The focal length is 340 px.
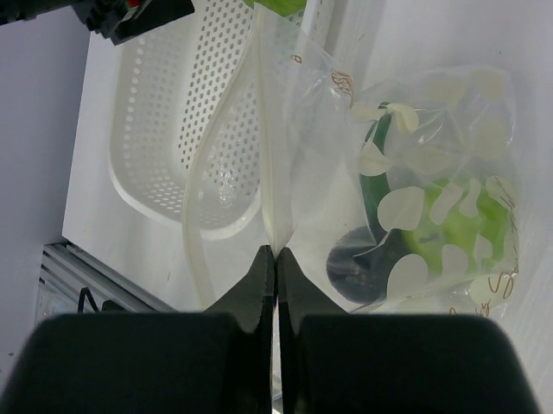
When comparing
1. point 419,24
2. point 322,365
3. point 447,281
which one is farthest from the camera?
point 419,24

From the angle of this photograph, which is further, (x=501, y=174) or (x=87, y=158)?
(x=87, y=158)

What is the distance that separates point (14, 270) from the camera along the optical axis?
622mm

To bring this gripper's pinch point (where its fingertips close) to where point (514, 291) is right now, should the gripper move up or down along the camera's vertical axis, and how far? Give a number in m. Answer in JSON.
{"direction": "down", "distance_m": 0.050}

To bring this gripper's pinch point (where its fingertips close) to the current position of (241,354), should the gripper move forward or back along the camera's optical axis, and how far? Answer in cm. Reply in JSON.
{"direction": "back", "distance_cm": 10.3}

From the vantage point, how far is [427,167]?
295mm

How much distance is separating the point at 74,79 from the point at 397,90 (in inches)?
21.96

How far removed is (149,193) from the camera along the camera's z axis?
1.350 feet

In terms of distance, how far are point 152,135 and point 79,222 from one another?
265 millimetres

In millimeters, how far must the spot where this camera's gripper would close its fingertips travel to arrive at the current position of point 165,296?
399

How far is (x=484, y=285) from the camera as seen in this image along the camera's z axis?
27.7 cm

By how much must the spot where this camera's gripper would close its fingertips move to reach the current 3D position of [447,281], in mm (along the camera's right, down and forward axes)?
(138, 39, 125)

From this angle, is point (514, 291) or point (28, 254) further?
point (28, 254)

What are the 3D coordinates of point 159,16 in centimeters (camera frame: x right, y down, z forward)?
(-10.6, -17.1, 29.5)

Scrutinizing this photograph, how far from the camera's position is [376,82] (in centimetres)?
33.6

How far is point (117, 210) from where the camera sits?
542 mm

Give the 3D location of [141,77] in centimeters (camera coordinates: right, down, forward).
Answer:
(-17.1, -16.5, 41.4)

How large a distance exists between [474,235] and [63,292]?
68.0 centimetres

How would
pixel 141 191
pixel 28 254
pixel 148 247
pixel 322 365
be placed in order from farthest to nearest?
pixel 28 254 → pixel 148 247 → pixel 141 191 → pixel 322 365

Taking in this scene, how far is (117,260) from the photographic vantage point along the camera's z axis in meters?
0.548

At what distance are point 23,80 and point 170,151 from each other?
0.296 metres

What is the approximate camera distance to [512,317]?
0.289 metres

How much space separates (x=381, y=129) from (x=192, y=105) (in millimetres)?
257

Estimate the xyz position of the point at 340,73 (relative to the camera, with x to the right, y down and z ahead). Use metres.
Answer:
(0.060, -0.138, 0.338)

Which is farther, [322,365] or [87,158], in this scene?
[87,158]

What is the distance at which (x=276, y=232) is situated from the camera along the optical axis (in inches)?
5.55

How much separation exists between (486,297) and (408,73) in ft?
0.703
